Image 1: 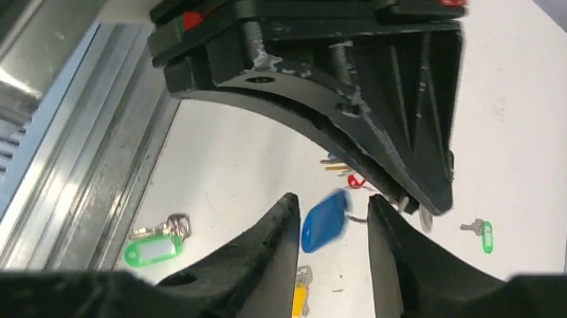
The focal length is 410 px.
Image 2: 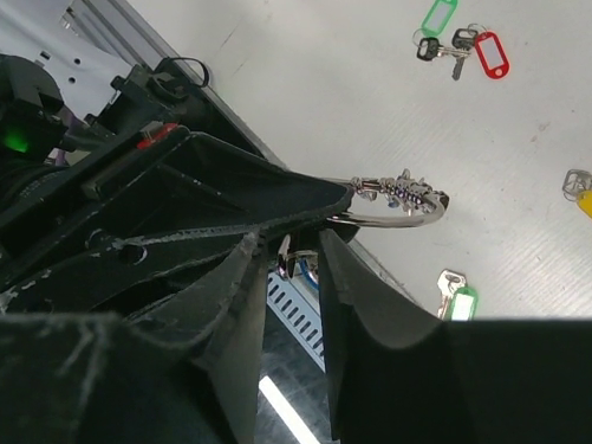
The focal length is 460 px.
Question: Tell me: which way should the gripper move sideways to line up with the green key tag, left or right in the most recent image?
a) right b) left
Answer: a)

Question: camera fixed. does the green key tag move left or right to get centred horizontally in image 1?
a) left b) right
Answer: b)

